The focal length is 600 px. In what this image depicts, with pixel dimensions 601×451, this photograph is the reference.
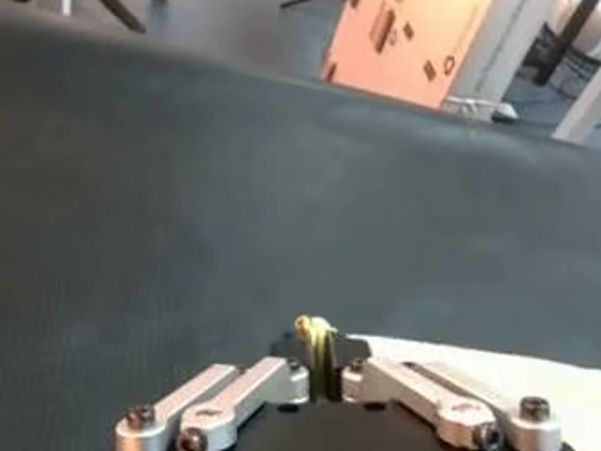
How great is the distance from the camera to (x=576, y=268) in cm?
30.9

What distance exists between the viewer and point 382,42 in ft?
4.640

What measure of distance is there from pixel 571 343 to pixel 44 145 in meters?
0.253

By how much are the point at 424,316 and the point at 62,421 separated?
148 mm

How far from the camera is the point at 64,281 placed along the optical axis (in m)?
0.219

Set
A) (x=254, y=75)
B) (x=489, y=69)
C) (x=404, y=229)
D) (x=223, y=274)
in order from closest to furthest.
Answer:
(x=223, y=274)
(x=404, y=229)
(x=254, y=75)
(x=489, y=69)

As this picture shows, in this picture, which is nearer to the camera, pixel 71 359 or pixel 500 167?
pixel 71 359

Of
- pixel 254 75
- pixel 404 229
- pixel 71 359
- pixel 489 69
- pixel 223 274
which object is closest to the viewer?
pixel 71 359

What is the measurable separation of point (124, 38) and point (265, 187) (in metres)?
0.129

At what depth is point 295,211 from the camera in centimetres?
27.8

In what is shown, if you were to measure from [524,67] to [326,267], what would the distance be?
7.846 feet

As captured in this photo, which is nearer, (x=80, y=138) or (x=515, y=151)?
(x=80, y=138)

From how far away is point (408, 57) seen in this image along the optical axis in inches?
50.24

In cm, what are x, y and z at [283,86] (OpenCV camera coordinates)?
(-1.0, -8.1, 34.3)

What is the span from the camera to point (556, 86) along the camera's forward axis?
2349mm

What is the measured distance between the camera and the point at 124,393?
7.80 inches

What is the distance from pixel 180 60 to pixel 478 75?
0.856m

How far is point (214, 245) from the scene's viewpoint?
0.251 metres

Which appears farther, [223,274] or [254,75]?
[254,75]

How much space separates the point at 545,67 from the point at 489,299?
7.470 feet

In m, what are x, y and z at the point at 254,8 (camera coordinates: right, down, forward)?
(-0.169, -0.794, 2.146)

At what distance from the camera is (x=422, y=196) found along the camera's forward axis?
31.2cm

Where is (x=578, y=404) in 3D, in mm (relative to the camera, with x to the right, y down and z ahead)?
(116, 74, 250)
